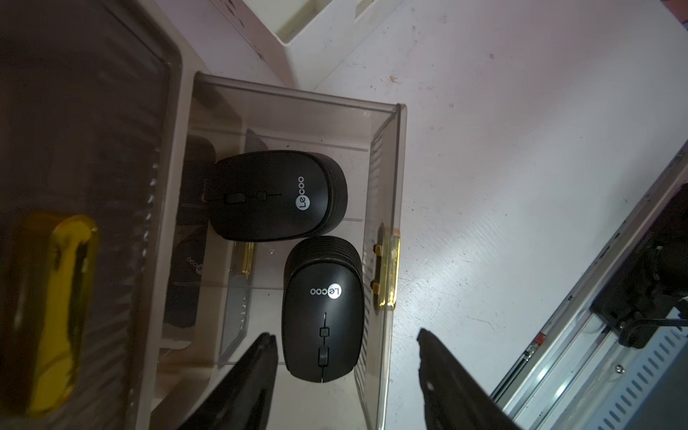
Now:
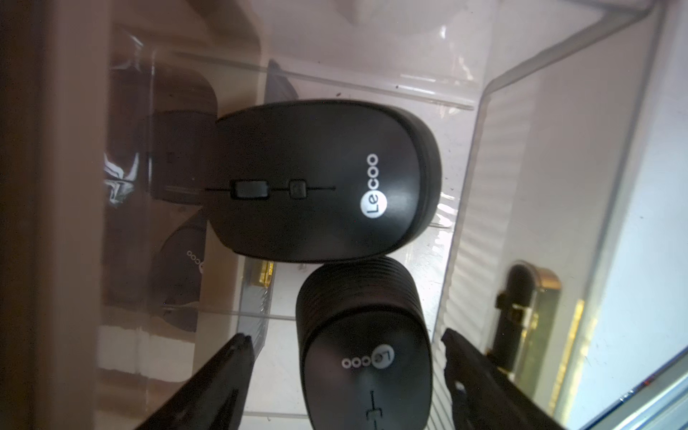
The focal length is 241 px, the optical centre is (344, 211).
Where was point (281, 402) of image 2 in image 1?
hidden
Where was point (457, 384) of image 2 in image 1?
on the gripper
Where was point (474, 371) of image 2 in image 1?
on the gripper
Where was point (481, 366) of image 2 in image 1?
on the gripper
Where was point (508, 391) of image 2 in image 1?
on the gripper
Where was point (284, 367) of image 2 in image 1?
hidden
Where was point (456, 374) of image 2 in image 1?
on the gripper
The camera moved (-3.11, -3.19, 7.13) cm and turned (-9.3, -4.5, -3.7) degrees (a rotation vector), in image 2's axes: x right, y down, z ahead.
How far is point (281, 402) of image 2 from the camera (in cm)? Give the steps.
Match in image 1: hidden, so can't triangulate
Estimated depth ≈ 22.9 cm
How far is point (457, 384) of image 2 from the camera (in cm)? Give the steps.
Match in image 1: it moves with the camera, so can't triangulate
Estimated depth ≈ 8.5 cm
